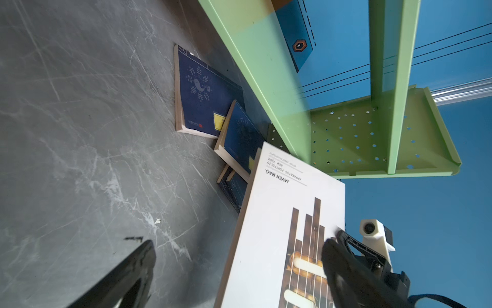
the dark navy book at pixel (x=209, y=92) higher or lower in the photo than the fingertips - Higher.
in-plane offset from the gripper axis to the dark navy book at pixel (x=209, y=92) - Left 2.1 inches, up 1.4 inches.
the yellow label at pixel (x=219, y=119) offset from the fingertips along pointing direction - 10.4 inches.
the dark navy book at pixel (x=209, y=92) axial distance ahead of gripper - 10.7 inches.
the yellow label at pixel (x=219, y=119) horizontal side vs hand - Left.
